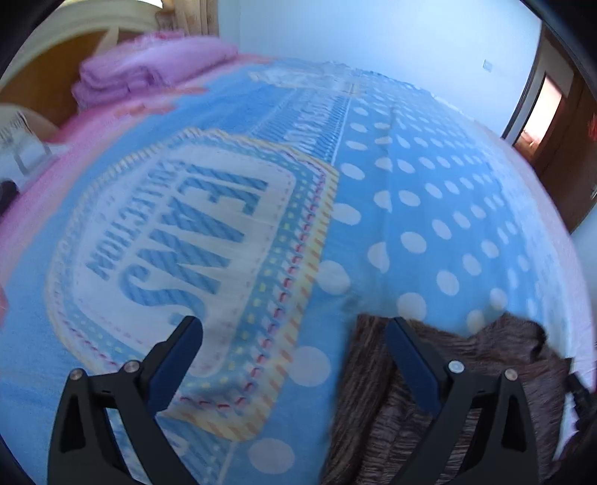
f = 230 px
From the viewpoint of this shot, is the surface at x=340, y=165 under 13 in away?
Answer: yes
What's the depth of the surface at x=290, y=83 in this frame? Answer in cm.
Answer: The camera is 44.2 cm from the surface at x=290, y=83.
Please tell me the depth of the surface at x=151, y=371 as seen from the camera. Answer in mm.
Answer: The camera is 63 mm from the surface at x=151, y=371.
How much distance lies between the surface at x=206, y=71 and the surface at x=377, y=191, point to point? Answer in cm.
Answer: Roughly 70.7 cm.
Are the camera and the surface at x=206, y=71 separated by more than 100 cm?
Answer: no
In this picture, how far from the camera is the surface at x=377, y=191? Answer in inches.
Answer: It's 9.7 in away.
